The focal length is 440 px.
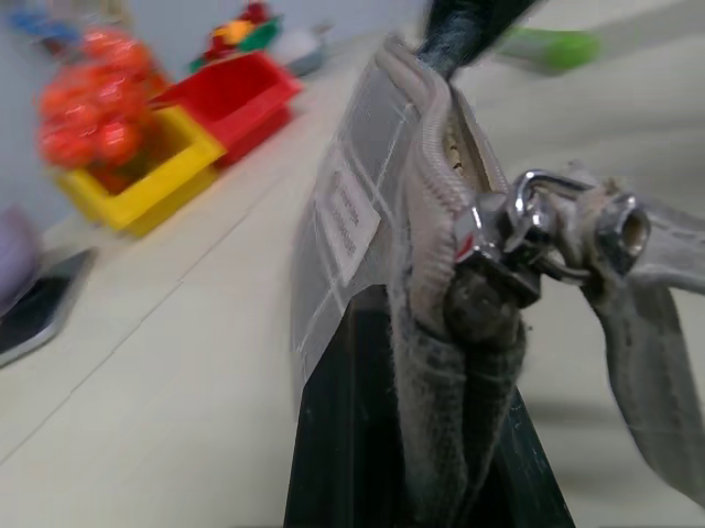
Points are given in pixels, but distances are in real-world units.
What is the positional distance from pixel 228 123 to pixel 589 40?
1.041ft

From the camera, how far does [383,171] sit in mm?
122

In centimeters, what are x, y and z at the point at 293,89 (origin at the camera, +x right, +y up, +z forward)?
(-6.1, 18.9, 46.3)

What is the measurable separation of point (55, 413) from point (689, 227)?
11.62 inches

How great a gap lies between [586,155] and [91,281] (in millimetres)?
383

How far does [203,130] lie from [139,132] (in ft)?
0.19

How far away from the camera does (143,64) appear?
0.40 m

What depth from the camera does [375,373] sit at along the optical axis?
0.06 metres

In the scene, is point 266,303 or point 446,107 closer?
point 446,107

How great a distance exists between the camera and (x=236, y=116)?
43.4 cm

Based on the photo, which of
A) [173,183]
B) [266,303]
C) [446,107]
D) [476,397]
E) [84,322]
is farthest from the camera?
[173,183]

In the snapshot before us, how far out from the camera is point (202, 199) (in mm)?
414

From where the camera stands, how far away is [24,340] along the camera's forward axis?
1.021 feet

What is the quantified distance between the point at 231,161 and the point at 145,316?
218mm

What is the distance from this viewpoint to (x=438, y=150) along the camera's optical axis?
7.4 centimetres

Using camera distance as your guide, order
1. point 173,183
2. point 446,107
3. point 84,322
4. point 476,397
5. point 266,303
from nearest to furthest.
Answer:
1. point 476,397
2. point 446,107
3. point 266,303
4. point 84,322
5. point 173,183

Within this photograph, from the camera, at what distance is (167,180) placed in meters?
0.40

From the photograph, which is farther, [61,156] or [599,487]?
[61,156]

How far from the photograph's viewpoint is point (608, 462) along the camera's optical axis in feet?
0.36

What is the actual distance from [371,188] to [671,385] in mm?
88

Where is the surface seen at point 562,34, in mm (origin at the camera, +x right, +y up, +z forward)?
(160, 175, 323)

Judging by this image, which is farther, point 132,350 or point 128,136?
point 128,136

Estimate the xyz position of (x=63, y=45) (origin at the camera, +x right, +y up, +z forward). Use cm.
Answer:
(-27.1, 21.0, 40.6)
